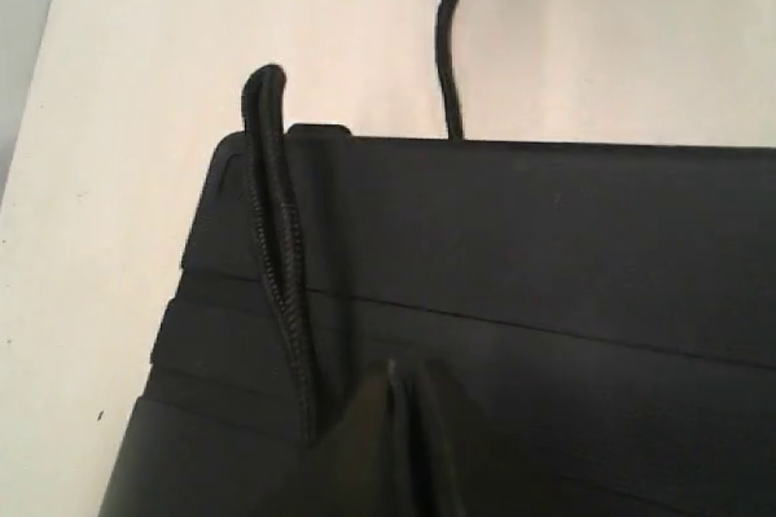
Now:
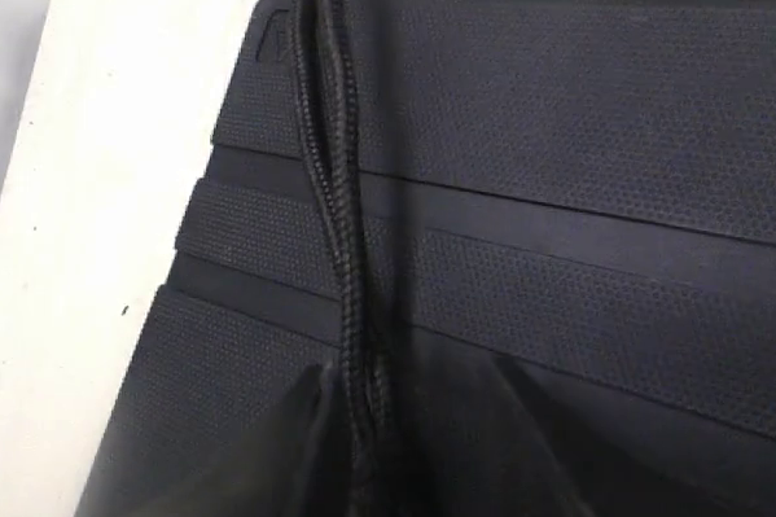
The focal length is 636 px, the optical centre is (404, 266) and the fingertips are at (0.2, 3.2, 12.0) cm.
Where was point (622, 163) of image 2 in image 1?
[517, 282]
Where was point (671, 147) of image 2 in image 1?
[555, 269]
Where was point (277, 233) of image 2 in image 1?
[242, 346]
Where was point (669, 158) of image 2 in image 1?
[552, 278]
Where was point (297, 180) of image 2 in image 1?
[257, 299]
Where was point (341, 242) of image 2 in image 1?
[294, 351]
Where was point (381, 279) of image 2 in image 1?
[333, 383]
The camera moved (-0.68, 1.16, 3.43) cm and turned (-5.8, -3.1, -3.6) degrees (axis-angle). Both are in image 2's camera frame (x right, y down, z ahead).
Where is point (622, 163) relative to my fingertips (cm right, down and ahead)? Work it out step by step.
Match in image 1: (517, 282)
Lens distortion: small
With the camera's turn undone = (517, 282) rotated by (5.8, 3.1, 3.6) degrees = (554, 226)
Shift in x = 554 - 622 = -68 px
Pixels from centre = 554 - 404 = 150 px
Depth = (focal length * move right - pixels from centre * move ahead) / shift = (636 * (-0.68) - 150 * 3.43) / (-68) = (-432.48 - 514.5) / (-68) = -946.98 / (-68) = 13.9 cm
Right of the camera = (x - centre x) * depth / focal length = (622 - 404) * 13.9 / 636 = 4.8 cm
Down from the camera = (y - centre y) * depth / focal length = (163 - 266) * 13.9 / 636 = -2.3 cm
Offset = (right, down, depth) - fingertips = (4.8, -2.3, 13.9) - (0.2, 3.2, 12.0) = (4.6, -5.5, 1.9) cm
Between the fingers? no
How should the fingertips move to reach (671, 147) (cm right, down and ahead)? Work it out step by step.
Match in image 1: (555, 269)
Lens distortion: small
With the camera's turn undone = (555, 269) rotated by (5.8, 3.1, 3.6) degrees = (594, 215)
Shift in x = 594 - 671 = -77 px
Pixels from centre = 594 - 404 = 190 px
Depth = (focal length * move right - pixels from centre * move ahead) / shift = (636 * (-0.68) - 190 * 3.43) / (-77) = (-432.48 - 651.7) / (-77) = -1084.18 / (-77) = 14.1 cm
Right of the camera = (x - centre x) * depth / focal length = (671 - 404) * 14.1 / 636 = 5.9 cm
Down from the camera = (y - centre y) * depth / focal length = (147 - 266) * 14.1 / 636 = -2.6 cm
Offset = (right, down, depth) - fingertips = (5.9, -2.6, 14.1) - (0.2, 3.2, 12.0) = (5.7, -5.8, 2.1) cm
Between the fingers? no
